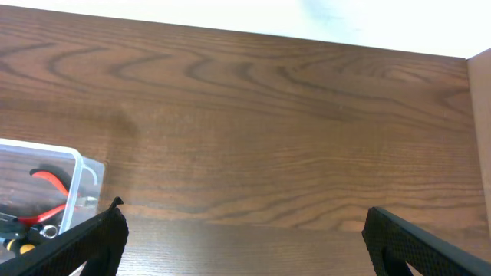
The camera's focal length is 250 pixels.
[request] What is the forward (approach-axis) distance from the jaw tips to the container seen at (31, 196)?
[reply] 240 mm
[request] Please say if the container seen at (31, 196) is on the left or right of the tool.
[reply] left
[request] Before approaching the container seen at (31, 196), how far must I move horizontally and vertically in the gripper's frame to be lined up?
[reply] 335 mm left, 176 mm down
